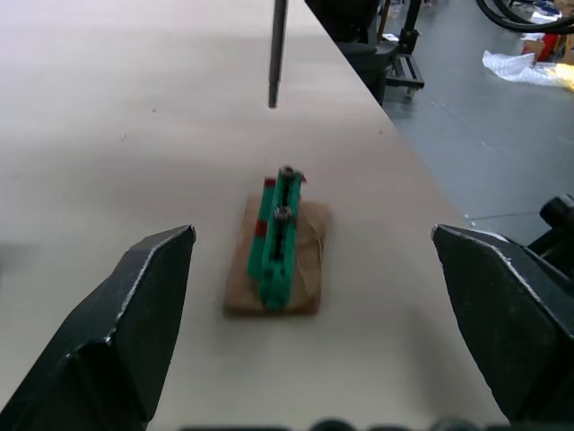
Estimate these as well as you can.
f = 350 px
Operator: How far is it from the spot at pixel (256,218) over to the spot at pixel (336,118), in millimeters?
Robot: ~95 millimeters
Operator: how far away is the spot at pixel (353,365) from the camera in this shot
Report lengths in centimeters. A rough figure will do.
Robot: ~9 centimeters
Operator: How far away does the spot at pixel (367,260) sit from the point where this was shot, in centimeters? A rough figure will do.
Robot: ~12 centimeters
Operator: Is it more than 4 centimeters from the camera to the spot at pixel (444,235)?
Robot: yes
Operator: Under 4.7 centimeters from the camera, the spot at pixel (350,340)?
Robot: no
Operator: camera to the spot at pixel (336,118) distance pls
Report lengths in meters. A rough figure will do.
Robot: ~0.20 meters
